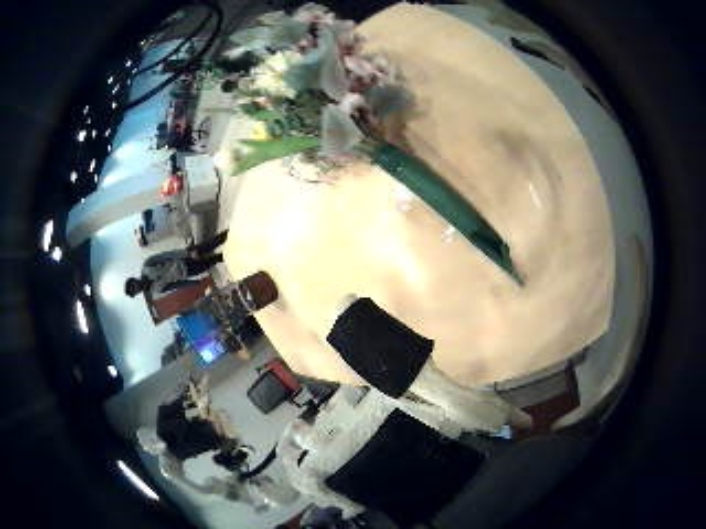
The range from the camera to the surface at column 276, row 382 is 182.4 cm.
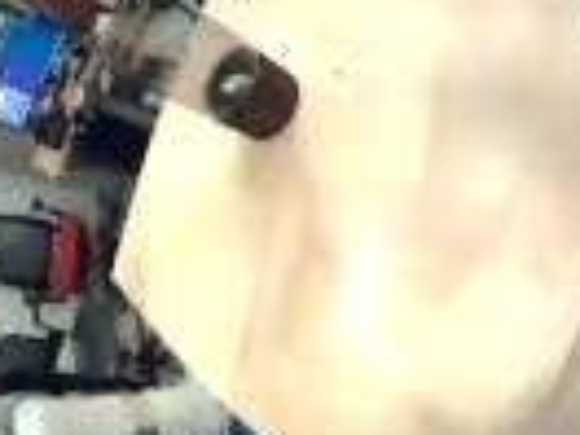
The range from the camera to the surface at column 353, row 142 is 38.6 cm.
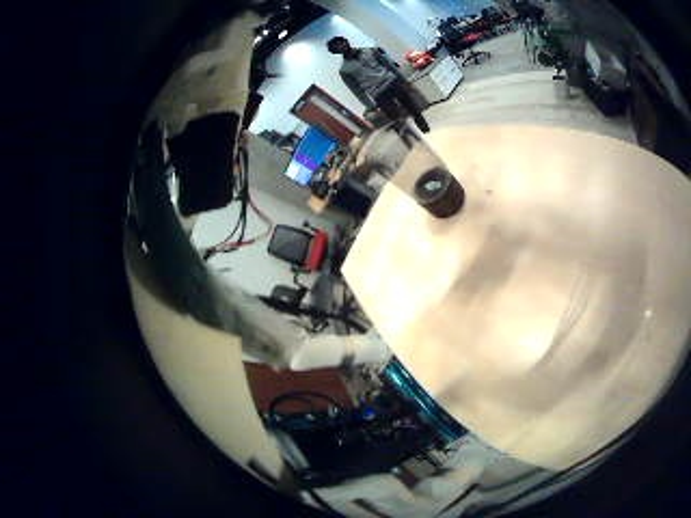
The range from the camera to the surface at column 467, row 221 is 39.6 cm.
